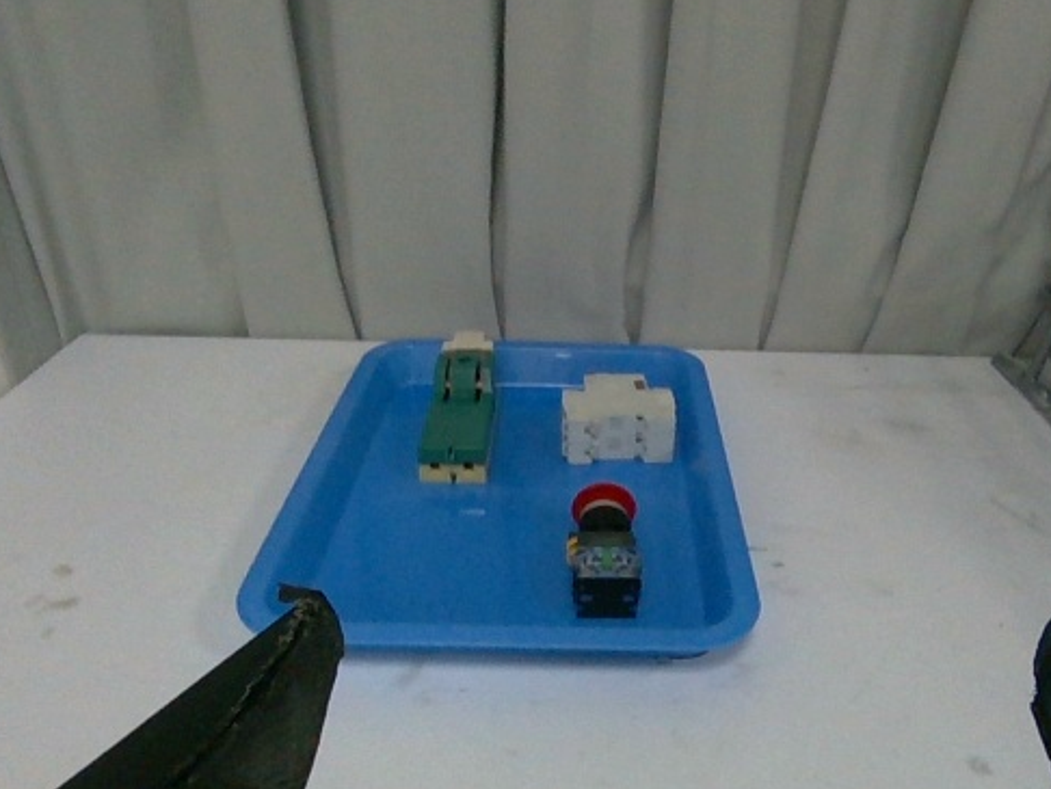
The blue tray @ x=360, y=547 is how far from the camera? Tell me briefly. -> It's roughly 50.0 centimeters from the lens.
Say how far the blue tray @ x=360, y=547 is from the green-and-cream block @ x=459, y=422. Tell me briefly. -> They're about 10.9 centimeters apart.
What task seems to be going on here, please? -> Picking or placing electrical parts
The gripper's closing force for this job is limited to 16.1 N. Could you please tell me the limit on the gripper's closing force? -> 16.1 N
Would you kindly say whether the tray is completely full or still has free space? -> The tray still has plenty of free space.
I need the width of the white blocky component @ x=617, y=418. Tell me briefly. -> I'd put it at 7.4 centimeters.
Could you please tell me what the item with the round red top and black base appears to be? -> A push-button switch
